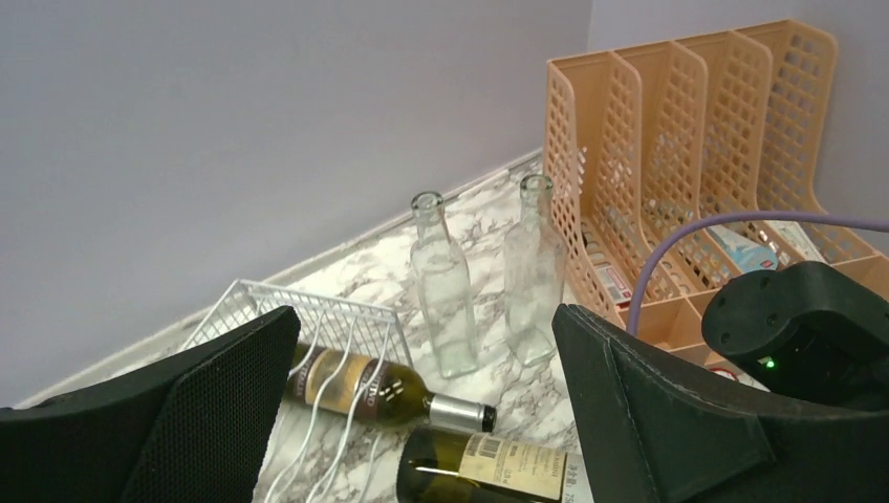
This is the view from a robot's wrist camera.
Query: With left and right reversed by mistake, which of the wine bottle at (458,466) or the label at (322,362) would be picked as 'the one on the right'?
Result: The label
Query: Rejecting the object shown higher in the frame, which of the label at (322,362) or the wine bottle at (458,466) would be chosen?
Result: The wine bottle
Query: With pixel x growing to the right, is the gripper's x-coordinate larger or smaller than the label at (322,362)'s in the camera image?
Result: Larger
